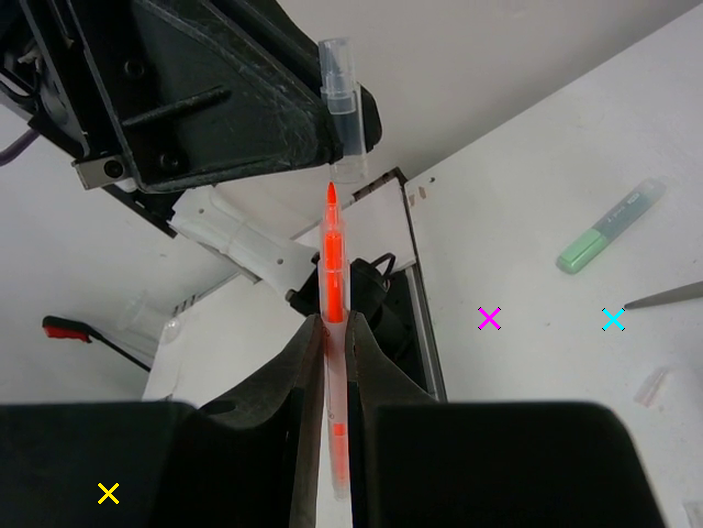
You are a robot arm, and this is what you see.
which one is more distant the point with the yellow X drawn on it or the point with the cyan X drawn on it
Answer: The point with the cyan X drawn on it.
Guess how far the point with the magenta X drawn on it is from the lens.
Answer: Around 453 millimeters.
